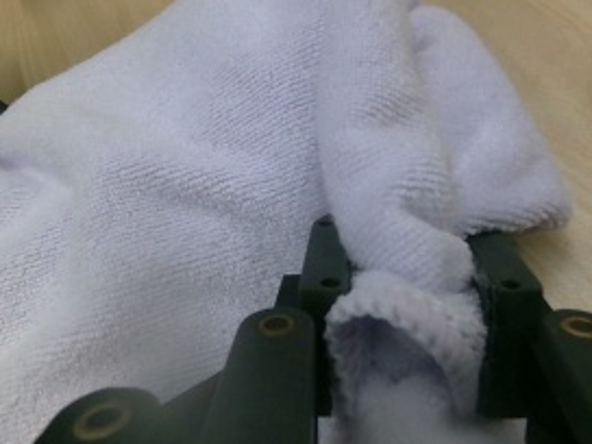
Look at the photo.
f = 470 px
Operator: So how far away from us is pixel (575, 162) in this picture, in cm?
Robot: 11.4 cm
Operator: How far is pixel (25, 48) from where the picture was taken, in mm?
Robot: 286 mm
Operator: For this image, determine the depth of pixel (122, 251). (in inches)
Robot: 4.8 in
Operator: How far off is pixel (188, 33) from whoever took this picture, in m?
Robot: 0.159 m
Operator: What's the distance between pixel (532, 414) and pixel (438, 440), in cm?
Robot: 1.6 cm
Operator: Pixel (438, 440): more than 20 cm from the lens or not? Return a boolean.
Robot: false
